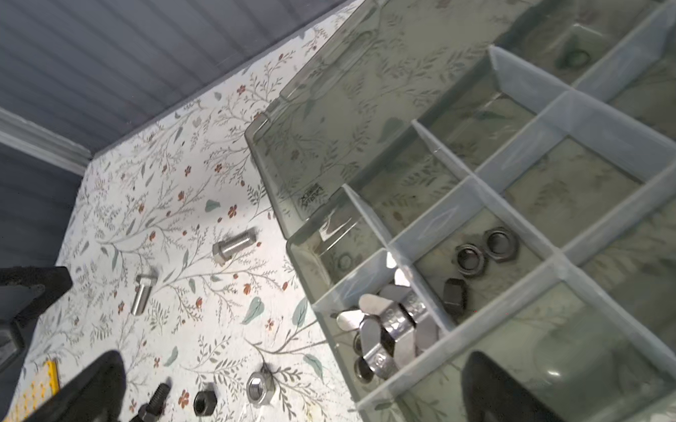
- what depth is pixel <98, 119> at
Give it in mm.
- 674 mm
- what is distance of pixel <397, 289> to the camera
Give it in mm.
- 270 mm
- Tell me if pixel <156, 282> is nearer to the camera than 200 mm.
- nope
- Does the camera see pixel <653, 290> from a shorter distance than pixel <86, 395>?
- nope
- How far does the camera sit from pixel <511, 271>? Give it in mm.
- 260 mm
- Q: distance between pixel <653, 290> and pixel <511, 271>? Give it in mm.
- 69 mm
